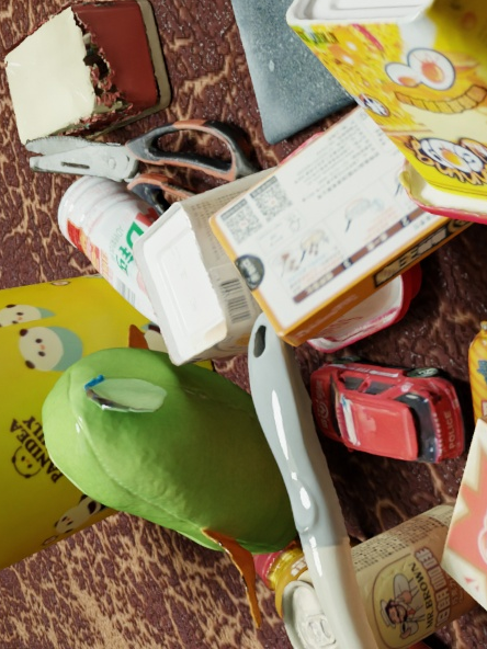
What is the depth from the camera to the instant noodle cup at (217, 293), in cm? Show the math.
Edge pixels: (138, 269), (420, 271)
True size across the view ~ 15.9 cm
Size in the image = sqrt((420 - 138)**2 + (271 - 269)**2) = 282 px
Focal length ~ 1010 px
Distance from the camera = focal length * true size / size in the image = 1010 * 15.9 / 282 = 56.9 cm
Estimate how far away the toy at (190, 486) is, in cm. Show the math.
Edge pixels: (87, 357), (315, 530)
True size across the view ~ 17.2 cm
Size in the image = sqrt((315 - 87)**2 + (530 - 357)**2) = 286 px
Distance from the camera = focal length * true size / size in the image = 1010 * 17.2 / 286 = 60.7 cm
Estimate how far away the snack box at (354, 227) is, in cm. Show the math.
Edge pixels: (241, 277), (405, 160)
True size across the view ~ 9.5 cm
Size in the image = sqrt((405 - 241)**2 + (277 - 160)**2) = 201 px
Distance from the camera = focal length * true size / size in the image = 1010 * 9.5 / 201 = 47.7 cm
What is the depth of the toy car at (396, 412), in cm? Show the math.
Edge pixels: (312, 405), (463, 418)
True size across the view ~ 8.8 cm
Size in the image = sqrt((463 - 312)**2 + (418 - 405)**2) = 152 px
Distance from the camera = focal length * true size / size in the image = 1010 * 8.8 / 152 = 58.5 cm
